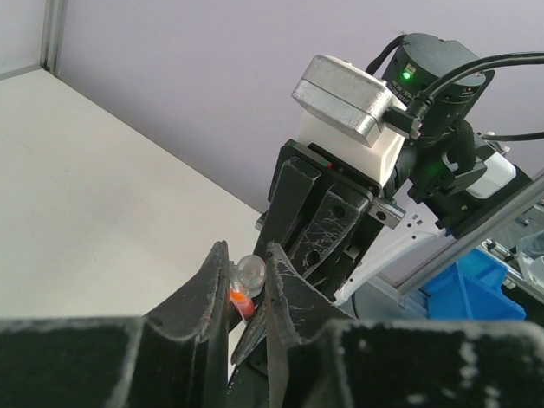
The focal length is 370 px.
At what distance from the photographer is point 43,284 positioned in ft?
1.708

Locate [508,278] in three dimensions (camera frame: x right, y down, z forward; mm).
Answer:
(763, 242, 1238)

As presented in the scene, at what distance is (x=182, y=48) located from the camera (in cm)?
78.1

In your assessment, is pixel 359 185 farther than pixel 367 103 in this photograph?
Yes

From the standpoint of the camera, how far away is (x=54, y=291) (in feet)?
1.712

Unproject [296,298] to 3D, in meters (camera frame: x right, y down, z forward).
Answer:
(0.006, 0.022, 0.088)

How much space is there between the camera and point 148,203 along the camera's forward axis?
2.368ft

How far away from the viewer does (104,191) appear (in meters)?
0.688

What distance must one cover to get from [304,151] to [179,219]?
0.555m

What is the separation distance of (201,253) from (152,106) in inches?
15.68

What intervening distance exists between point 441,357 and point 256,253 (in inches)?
8.19

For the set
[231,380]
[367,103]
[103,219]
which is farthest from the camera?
[103,219]

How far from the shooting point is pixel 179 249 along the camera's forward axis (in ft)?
2.240

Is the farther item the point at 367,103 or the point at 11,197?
the point at 11,197

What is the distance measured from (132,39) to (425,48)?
74.1 centimetres

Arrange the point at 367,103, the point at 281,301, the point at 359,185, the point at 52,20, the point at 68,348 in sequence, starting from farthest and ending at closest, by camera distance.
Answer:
the point at 52,20, the point at 359,185, the point at 367,103, the point at 281,301, the point at 68,348

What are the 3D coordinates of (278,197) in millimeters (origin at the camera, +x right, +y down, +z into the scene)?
(3, -4, 221)

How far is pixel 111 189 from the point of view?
69.7cm

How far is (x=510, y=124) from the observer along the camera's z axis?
0.678 meters

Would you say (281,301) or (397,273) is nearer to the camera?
(281,301)

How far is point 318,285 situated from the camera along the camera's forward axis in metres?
0.249

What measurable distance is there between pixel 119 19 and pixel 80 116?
0.227m

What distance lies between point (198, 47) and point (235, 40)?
8.4 cm
